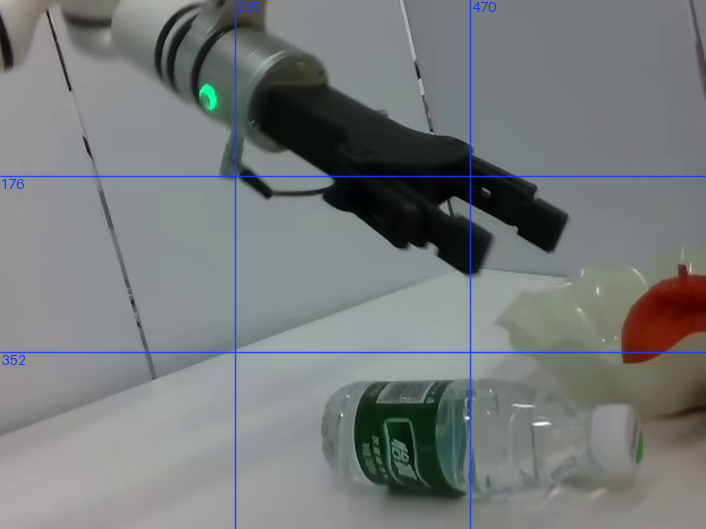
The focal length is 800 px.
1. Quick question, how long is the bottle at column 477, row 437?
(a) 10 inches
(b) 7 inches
b
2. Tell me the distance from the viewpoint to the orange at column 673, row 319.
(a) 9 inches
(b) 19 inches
b
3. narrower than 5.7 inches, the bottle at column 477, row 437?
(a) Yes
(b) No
a
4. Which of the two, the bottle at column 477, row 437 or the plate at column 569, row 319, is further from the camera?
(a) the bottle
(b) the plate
b
